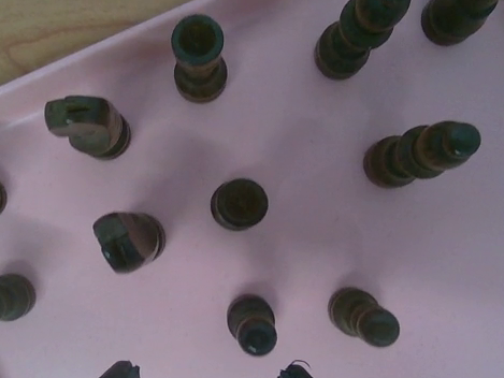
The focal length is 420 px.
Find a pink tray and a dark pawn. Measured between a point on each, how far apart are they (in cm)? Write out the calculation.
Pink tray: at (450, 250), depth ≈ 14.0 cm
Dark pawn: at (370, 16), depth ≈ 10.3 cm
Difference across the image ≈ 7.2 cm
Depth difference = 14.0 - 10.3 = 3.7 cm
Straight-line distance = sqrt(difference across the image^2 + depth difference^2) = sqrt(7.2^2 + 3.7^2) = 8.1 cm
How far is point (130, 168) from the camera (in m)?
0.141
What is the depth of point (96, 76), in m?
0.136
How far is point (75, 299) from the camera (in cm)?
14.3
